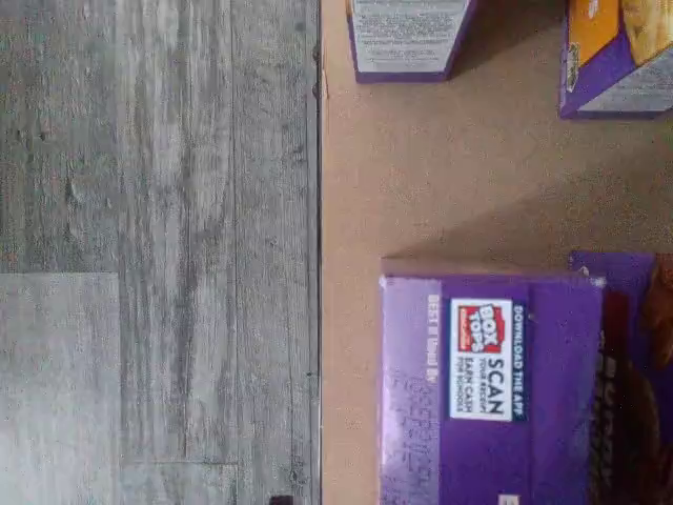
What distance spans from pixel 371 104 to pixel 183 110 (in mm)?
140

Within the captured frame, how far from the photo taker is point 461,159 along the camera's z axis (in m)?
0.33

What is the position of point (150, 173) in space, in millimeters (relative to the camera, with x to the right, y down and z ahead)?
(-125, -59, 410)

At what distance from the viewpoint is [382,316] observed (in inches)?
5.31

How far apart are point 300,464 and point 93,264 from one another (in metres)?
0.19

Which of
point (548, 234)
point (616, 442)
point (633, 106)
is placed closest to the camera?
point (616, 442)

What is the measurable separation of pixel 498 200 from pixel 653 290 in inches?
4.66

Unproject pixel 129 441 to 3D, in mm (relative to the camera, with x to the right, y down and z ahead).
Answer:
(-140, 115, 415)

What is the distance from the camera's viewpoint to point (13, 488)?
42.1 centimetres

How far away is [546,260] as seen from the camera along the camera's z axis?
331 mm

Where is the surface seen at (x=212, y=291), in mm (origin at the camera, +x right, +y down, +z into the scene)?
(-86, 18, 411)

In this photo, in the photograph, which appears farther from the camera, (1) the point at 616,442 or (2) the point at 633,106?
(2) the point at 633,106

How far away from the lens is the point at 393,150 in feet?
1.09

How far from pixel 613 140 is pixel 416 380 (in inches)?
9.62

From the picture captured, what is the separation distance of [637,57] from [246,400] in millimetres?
297

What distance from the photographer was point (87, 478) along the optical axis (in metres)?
0.42

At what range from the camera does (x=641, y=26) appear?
225 millimetres

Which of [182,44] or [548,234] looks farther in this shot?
[182,44]

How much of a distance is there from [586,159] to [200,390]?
270mm

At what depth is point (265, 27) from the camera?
0.40m

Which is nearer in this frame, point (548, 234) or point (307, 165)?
point (548, 234)

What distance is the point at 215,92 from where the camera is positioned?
1.334 feet

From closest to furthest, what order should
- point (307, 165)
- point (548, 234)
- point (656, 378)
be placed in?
point (656, 378)
point (548, 234)
point (307, 165)
